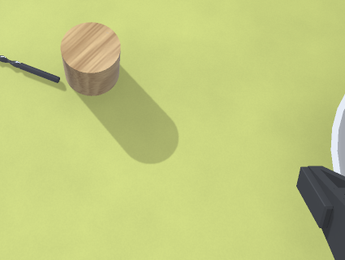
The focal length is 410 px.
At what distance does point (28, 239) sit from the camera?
0.186 metres

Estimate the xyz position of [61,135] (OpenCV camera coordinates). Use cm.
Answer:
(-5.8, 0.3, 20.8)

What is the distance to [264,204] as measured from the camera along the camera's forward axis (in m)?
0.210

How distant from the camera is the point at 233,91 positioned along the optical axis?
0.763 feet

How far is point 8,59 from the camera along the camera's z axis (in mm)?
216

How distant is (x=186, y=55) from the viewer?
0.237 metres

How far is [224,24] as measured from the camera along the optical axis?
0.249 metres

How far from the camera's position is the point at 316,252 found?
8.08 inches

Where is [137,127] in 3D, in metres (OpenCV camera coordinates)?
(-0.019, -0.001, 0.216)

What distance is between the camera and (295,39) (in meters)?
0.252

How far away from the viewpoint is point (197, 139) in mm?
218
